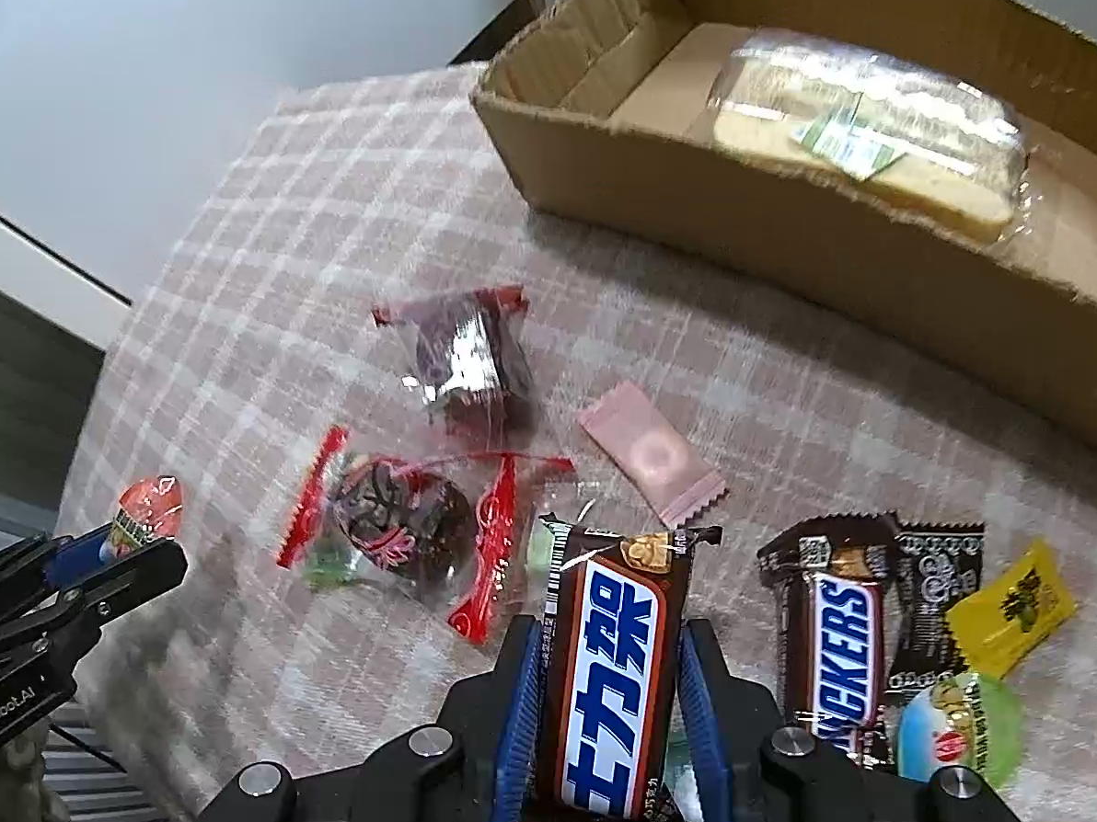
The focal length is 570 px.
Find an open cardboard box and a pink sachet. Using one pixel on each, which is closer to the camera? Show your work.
Open cardboard box: at (785, 213), depth ≈ 13.4 cm
Pink sachet: at (656, 462), depth ≈ 17.0 cm
Depths: 13.4 < 17.0
Answer: open cardboard box
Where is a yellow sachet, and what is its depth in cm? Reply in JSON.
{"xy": [1010, 609], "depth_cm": 12.6}
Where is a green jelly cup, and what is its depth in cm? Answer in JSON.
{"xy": [960, 728], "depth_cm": 11.7}
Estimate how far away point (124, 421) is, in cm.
26.3
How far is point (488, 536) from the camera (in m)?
0.16
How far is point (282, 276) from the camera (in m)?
0.25
